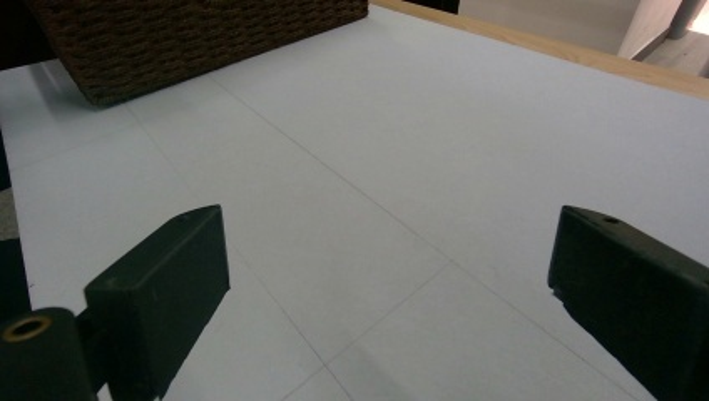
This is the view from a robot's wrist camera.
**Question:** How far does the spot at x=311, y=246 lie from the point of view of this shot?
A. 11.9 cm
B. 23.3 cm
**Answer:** B

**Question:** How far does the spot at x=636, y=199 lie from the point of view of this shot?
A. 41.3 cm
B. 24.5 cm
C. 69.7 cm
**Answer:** B

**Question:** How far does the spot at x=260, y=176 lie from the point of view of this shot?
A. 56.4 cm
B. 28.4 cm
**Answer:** B

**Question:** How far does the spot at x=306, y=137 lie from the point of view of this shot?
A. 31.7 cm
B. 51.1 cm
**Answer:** A

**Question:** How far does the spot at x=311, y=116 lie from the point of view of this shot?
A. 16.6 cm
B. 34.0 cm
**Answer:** B

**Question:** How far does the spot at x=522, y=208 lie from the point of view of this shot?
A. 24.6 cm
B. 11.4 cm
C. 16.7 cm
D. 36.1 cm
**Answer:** A

